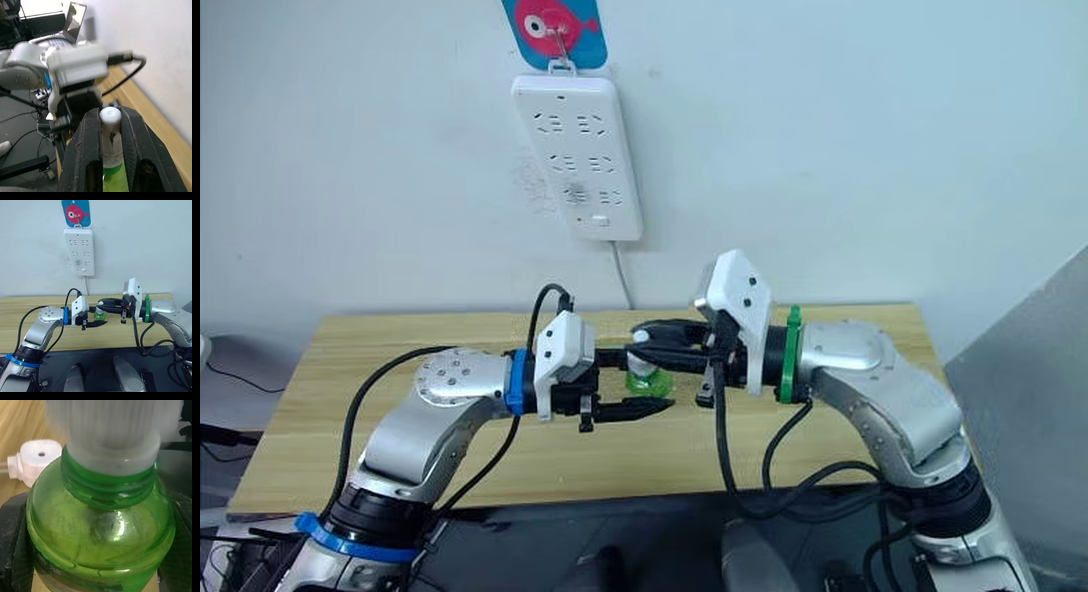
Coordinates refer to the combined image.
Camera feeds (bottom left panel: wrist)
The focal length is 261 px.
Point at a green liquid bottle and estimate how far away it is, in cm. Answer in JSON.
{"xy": [98, 537], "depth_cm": 6.3}
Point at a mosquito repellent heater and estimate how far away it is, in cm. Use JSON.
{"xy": [35, 457], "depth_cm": 33.0}
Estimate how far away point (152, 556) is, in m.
0.067
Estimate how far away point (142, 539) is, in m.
0.065
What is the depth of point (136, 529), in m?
0.065
